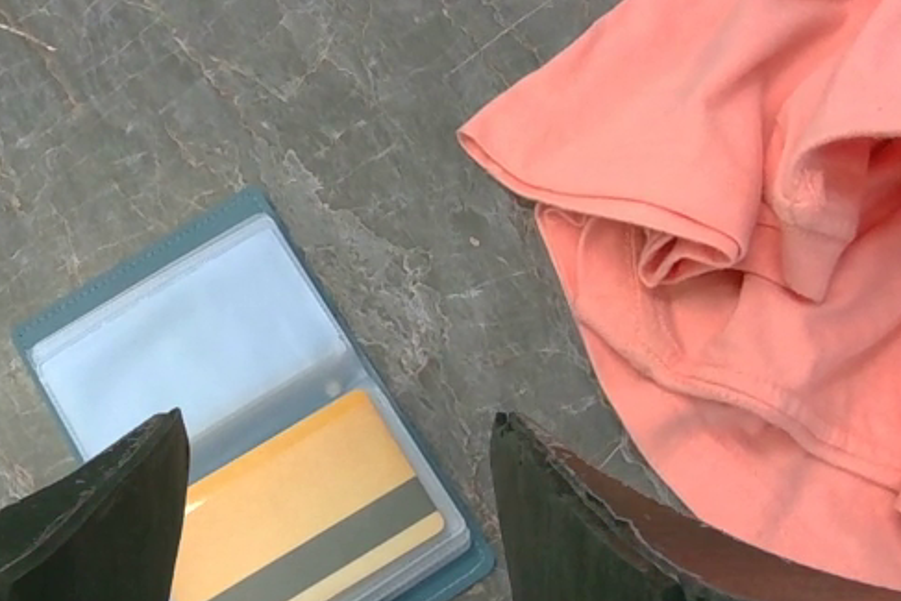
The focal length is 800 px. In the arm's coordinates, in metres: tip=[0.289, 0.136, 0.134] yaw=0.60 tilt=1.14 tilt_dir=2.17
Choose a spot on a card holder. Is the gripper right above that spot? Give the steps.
Card holder: pixel (176, 328)
Where the gripper would land: (345, 476)
Offset right in the picture ≈ -0.058 m
Offset up in the picture ≈ 0.050 m
Picture right, in the arm's axes = (cos(yaw), sin(yaw)) = (cos(0.60), sin(0.60)) = (0.825, 0.565)
Picture up, in the arm's axes = (-sin(yaw), cos(yaw)) = (-0.565, 0.825)
Move = offset right * picture right + offset up * picture up = -0.058 * (0.825, 0.565) + 0.050 * (-0.565, 0.825) = (-0.076, 0.008) m
New position = tip + move = (0.289, 0.136) + (-0.076, 0.008) = (0.213, 0.144) m
Distance to move = sqrt((-0.076)^2 + 0.008^2) = 0.076 m
Lined up (within 0.02 m)? 0.076 >= 0.02, so no
